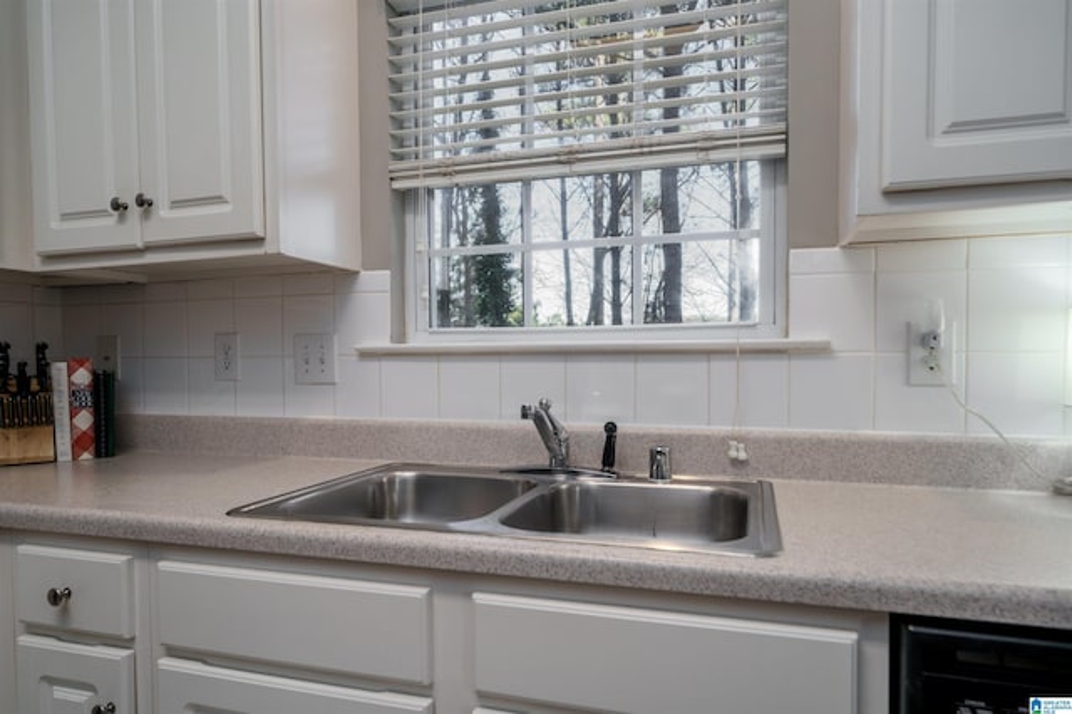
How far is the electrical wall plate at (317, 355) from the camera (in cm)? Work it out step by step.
Edge pixels: (314, 333), (314, 384)
Real size ≈ 13.3 cm
Size in pixels = 384 - 333 = 51 px
Focal length ≈ 590 px
Distance from the camera = focal length · real size / size in pixels = 590 · 13.3 / 51 = 153.9 cm
